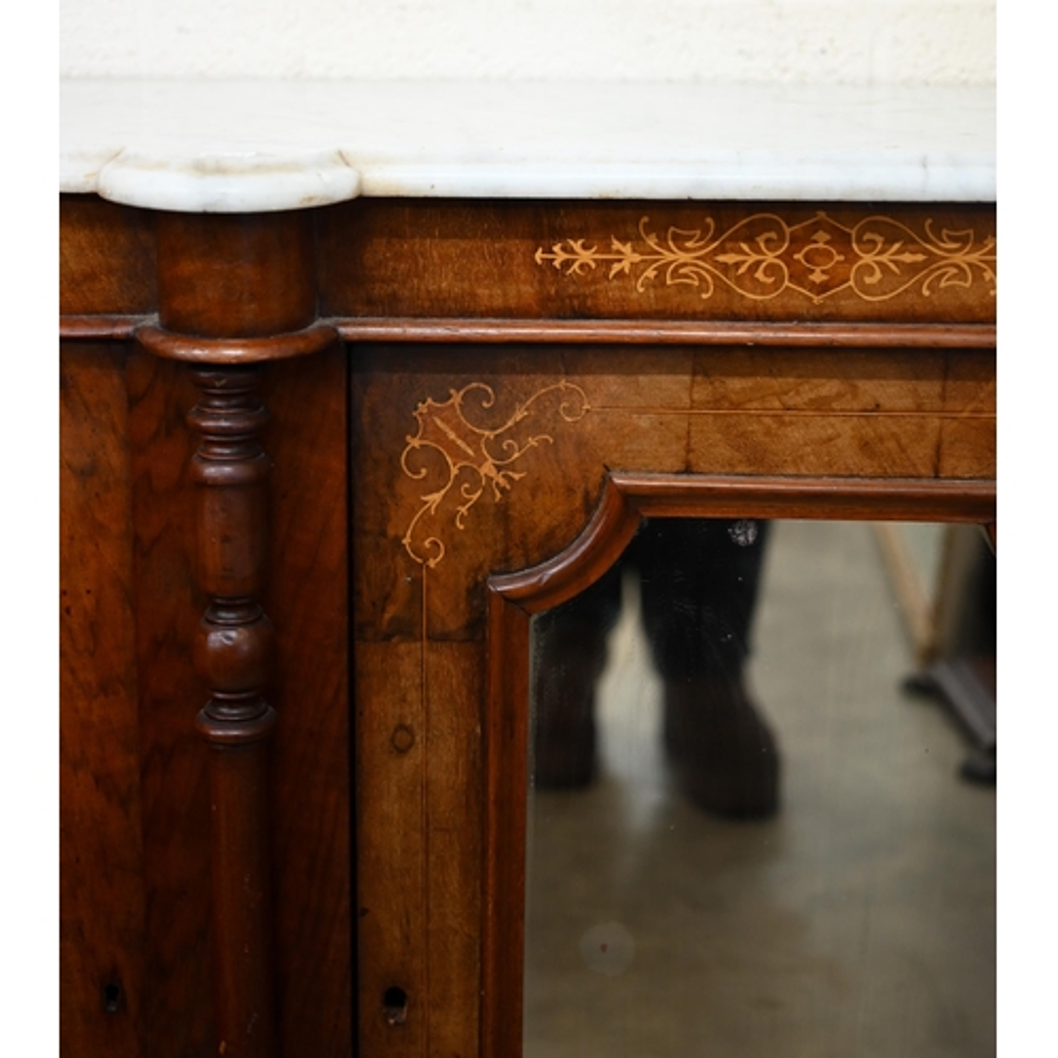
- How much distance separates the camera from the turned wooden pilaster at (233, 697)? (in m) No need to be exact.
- 1.2 meters
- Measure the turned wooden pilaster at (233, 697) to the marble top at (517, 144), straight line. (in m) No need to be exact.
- 0.3 meters
